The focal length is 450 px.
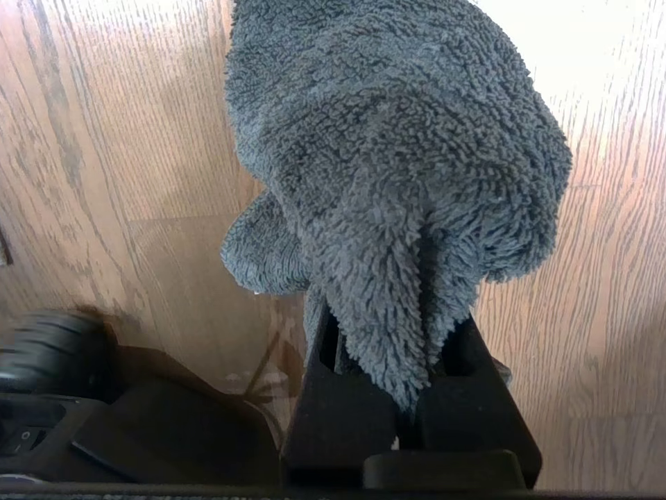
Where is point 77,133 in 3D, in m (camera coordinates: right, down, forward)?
(-0.261, -0.119, 0.463)

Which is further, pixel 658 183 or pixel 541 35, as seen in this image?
pixel 658 183

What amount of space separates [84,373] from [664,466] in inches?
29.89

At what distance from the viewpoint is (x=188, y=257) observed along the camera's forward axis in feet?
1.672

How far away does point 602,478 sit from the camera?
2.010 feet

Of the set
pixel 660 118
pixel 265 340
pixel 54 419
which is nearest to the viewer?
pixel 54 419

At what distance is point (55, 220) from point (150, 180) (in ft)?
0.408

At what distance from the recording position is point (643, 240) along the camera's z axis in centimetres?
47.5

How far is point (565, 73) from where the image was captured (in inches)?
16.25

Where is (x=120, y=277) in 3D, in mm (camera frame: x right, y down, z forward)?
(-247, 31, 526)

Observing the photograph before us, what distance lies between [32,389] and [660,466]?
779 mm

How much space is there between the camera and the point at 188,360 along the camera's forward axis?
0.563m

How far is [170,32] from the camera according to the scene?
1.376 ft

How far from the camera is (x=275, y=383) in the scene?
0.567 m

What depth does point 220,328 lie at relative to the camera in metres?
0.543

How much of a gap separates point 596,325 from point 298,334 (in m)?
0.357

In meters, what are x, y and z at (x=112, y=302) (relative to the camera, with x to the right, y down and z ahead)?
(-0.263, 0.062, 0.539)

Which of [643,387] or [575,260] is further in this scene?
[643,387]

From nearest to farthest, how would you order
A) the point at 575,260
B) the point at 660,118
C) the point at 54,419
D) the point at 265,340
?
the point at 54,419
the point at 660,118
the point at 575,260
the point at 265,340

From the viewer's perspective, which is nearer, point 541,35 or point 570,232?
point 541,35

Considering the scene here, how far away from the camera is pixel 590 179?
450 millimetres

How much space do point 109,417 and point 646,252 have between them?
1.853 ft

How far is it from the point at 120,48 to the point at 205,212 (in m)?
0.174
